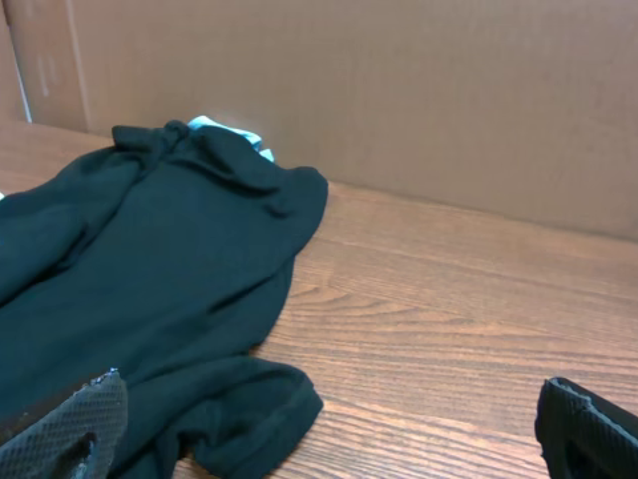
The point at (254, 391) is how far from the camera?
=> 26.6 cm
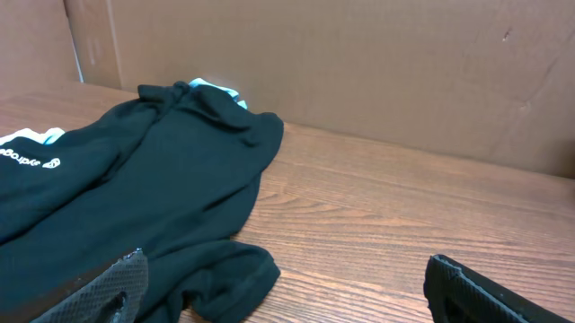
The point at (42, 154) is how far from the camera?
=> 36.0 cm
